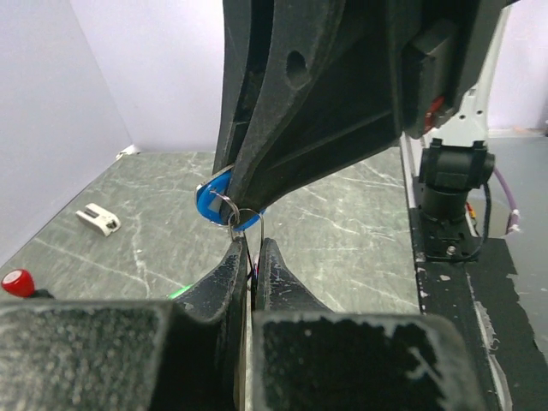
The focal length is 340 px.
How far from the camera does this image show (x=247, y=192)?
128mm

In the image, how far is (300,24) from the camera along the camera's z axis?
0.249 feet

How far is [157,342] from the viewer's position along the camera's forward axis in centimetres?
3.2

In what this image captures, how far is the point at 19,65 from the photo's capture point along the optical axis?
645 mm

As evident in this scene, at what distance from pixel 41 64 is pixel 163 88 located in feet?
0.82

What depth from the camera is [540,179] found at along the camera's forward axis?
0.57 meters

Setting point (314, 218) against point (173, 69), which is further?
point (173, 69)

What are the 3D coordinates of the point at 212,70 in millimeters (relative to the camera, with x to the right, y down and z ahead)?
(-138, -314, 764)

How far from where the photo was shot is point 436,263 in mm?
465

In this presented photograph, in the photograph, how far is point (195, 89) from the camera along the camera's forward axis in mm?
803

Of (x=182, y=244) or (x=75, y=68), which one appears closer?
(x=182, y=244)

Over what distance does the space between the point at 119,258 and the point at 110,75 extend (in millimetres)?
507

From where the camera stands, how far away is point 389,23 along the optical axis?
8.0 centimetres

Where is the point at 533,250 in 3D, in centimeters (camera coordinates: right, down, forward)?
(35.8, 5.9, 45.6)

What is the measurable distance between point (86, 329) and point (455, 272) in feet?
1.63

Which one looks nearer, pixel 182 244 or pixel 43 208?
pixel 182 244

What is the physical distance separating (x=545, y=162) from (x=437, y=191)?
0.29 metres

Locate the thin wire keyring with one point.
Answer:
(247, 221)
